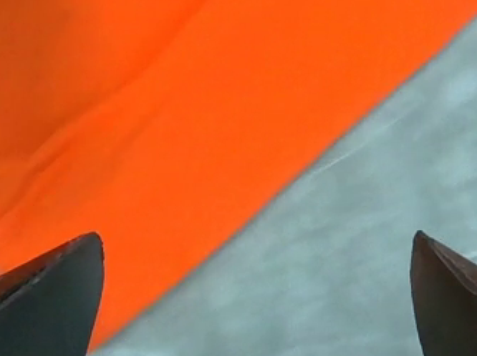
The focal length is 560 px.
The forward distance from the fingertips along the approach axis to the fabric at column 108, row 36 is 5in.
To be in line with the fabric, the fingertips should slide 3in to the left.
